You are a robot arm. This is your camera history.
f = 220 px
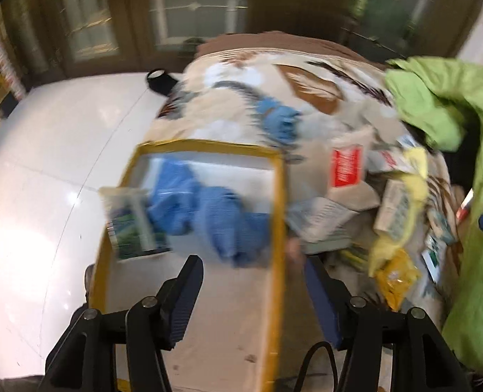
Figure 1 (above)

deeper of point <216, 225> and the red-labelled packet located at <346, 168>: the red-labelled packet located at <346, 168>
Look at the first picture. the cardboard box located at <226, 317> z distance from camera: 8.0in
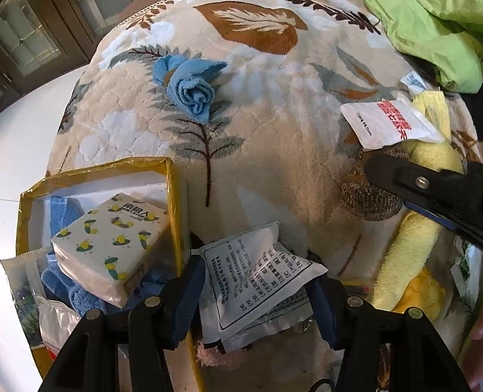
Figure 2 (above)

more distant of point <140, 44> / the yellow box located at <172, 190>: point <140, 44>
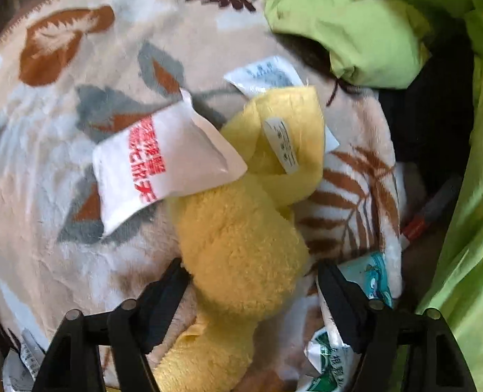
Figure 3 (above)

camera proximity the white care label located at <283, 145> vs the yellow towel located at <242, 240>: the yellow towel
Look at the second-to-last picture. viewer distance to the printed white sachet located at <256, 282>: 4.2in
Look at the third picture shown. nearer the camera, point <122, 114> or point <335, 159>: point <122, 114>
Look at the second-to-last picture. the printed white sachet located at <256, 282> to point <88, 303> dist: 4.1in
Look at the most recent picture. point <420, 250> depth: 6.1in
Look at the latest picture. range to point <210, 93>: 5.4in
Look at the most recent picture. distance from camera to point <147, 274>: 4.2in
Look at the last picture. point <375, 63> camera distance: 4.8in
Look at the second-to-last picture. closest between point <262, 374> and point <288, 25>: point <262, 374>
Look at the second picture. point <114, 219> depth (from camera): 4.5in
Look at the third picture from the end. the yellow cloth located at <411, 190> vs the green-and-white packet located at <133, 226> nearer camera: the green-and-white packet
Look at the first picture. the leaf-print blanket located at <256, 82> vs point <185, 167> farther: the leaf-print blanket located at <256, 82>
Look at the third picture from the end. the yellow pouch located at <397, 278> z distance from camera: 8.0in
